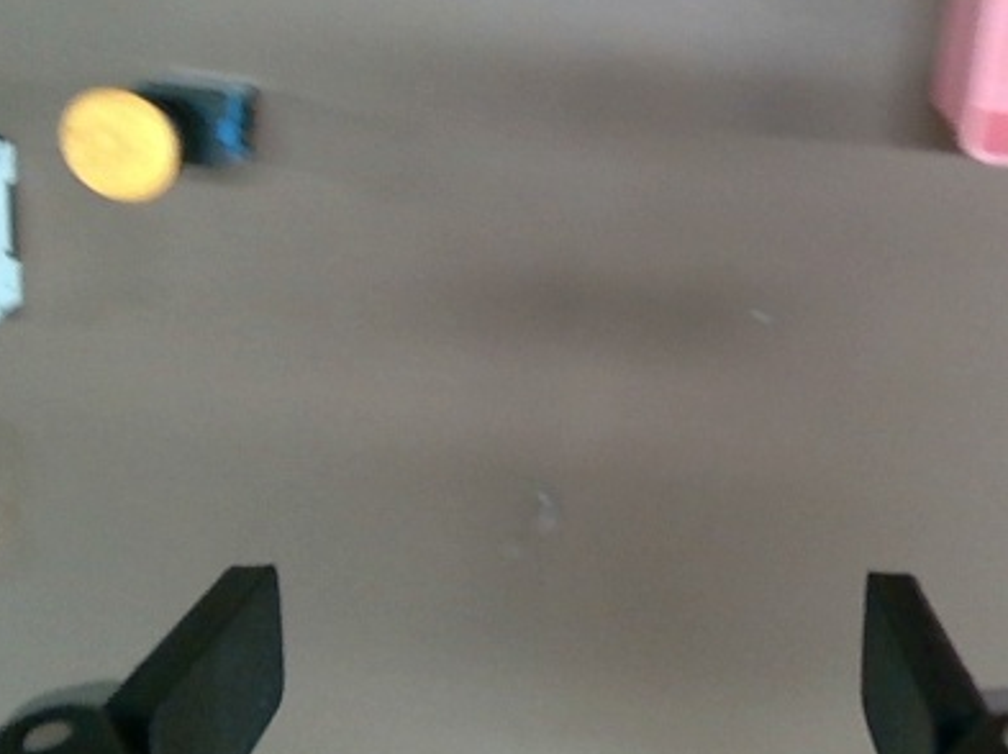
**Question:** Suppose the yellow cap located at (119, 142) gets flicked horizontally so it leaves the picture as soon as possible. Does it go right or left?
a: left
b: right
**Answer:** a

**Question:** With the least rotation, the arm should get the yellow cap located at (119, 142) off the edge of the image. Should the camera yaw right or left?
a: left
b: right
**Answer:** b

